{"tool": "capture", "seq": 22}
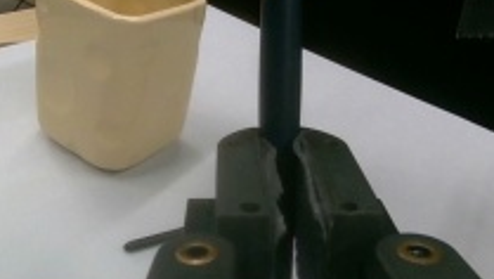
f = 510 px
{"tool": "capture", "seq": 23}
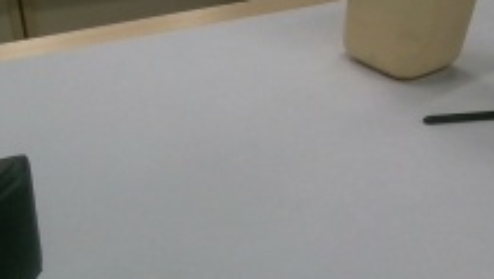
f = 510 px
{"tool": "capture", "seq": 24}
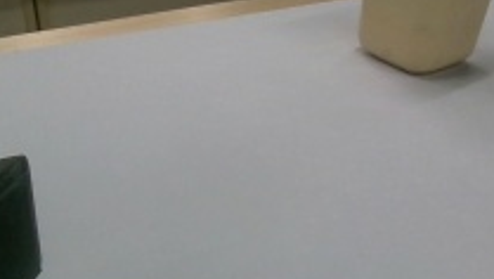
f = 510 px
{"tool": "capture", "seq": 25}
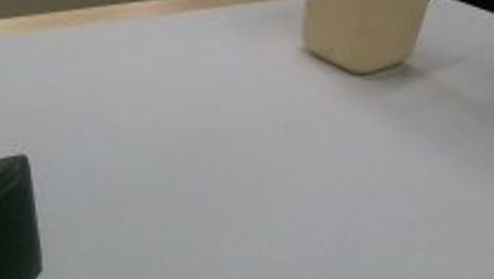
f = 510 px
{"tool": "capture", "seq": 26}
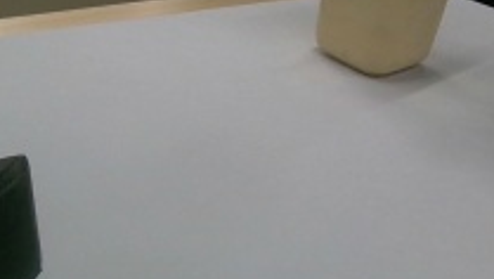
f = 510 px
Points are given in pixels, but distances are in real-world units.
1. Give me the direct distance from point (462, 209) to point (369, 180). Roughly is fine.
about 2 inches
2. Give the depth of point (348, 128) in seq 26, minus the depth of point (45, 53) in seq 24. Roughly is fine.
-3 inches
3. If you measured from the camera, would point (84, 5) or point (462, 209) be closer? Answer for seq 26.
point (462, 209)
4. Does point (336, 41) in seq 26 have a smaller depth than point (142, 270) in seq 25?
no
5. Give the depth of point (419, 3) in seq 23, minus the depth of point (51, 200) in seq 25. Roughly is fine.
5 inches
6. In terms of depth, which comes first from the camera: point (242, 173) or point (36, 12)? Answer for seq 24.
point (242, 173)
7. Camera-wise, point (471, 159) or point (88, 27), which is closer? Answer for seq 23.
point (471, 159)
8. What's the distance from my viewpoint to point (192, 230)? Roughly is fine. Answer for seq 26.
about 10 inches
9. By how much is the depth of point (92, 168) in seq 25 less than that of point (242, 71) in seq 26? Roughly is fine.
5 inches
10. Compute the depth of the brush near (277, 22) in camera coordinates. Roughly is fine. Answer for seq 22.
about 3 inches
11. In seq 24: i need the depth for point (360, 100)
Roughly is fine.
about 15 inches
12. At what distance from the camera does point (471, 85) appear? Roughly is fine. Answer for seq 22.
about 35 inches
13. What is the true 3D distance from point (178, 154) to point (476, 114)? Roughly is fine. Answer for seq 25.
about 9 inches
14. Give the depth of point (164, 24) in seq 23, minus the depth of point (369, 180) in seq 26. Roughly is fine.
11 inches
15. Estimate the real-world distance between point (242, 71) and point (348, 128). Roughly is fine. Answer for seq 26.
about 4 inches
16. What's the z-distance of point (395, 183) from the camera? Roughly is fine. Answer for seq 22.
about 16 inches
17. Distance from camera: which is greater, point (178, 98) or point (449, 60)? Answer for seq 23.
point (449, 60)
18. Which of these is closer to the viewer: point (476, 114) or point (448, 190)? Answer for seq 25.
point (448, 190)
